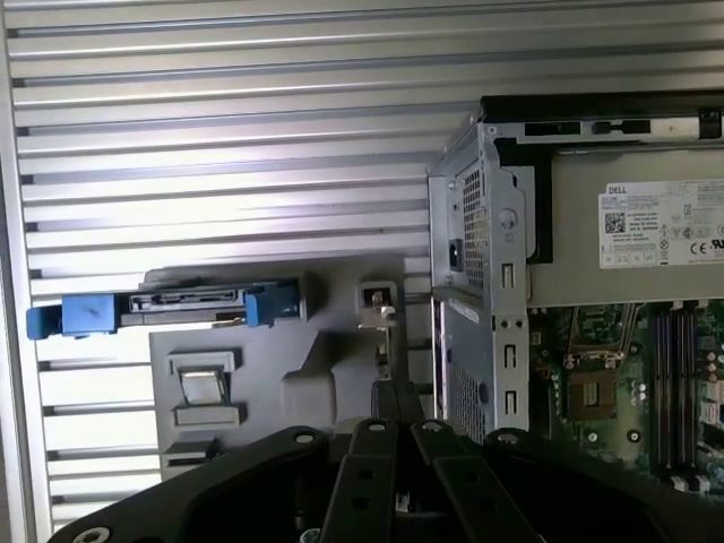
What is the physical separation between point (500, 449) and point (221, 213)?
0.323 metres

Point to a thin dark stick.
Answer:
(381, 338)

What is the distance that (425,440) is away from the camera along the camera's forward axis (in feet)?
0.367

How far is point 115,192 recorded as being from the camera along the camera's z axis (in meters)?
0.374

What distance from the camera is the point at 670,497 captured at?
8.4 cm

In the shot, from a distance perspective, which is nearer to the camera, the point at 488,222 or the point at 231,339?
the point at 488,222

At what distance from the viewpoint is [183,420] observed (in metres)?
0.369

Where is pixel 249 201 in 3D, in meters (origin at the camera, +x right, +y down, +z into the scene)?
(-0.095, -0.063, 0.375)

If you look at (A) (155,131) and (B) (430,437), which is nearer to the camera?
(B) (430,437)

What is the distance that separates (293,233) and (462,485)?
12.20 inches

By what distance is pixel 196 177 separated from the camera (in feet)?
1.227

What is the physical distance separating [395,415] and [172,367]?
286 millimetres

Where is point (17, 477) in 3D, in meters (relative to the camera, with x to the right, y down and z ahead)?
(-0.300, 0.174, 0.384)

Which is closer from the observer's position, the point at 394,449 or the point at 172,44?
the point at 394,449

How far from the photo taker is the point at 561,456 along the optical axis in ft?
0.335

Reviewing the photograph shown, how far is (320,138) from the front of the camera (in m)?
0.373

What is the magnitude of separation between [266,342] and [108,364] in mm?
141

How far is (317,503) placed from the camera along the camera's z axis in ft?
0.364
